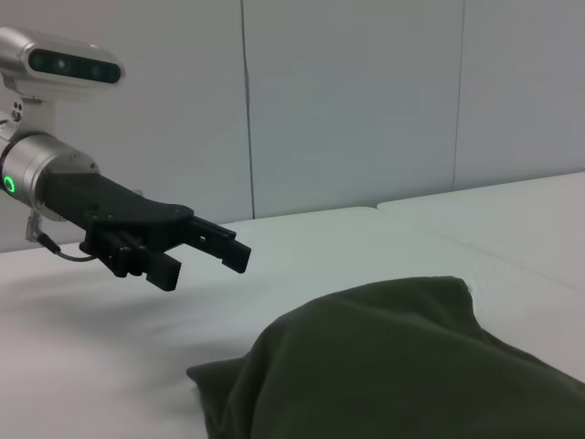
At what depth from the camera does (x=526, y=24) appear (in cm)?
100.2

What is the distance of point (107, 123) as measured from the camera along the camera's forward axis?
771 millimetres

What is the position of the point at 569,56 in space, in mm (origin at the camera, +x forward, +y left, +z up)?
(1063, -515, 312)

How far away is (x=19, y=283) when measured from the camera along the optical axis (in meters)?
0.642

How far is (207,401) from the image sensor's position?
1.299 ft

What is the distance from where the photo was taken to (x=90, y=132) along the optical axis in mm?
764

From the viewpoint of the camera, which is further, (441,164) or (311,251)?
(441,164)

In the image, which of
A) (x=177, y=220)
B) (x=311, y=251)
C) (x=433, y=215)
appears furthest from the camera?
(x=433, y=215)

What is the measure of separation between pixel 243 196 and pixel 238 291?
0.303 m

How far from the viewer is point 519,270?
0.641m

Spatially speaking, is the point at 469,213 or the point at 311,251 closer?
the point at 311,251

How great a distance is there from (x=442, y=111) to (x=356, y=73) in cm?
19.0

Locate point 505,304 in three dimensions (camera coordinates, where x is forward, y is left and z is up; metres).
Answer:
(0.551, -0.205, -0.083)

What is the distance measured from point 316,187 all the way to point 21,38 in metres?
0.551

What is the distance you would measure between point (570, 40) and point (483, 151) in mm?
264

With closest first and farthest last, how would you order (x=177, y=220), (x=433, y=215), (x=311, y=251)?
(x=177, y=220) → (x=311, y=251) → (x=433, y=215)

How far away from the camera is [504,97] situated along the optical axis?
1035 millimetres

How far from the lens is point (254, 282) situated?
629 mm

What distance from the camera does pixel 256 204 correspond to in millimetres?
896

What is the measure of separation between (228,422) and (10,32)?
35.7 centimetres

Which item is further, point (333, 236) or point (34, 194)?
point (333, 236)

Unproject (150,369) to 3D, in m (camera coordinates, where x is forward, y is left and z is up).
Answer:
(0.451, 0.120, -0.121)

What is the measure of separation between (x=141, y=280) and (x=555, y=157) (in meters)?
0.876
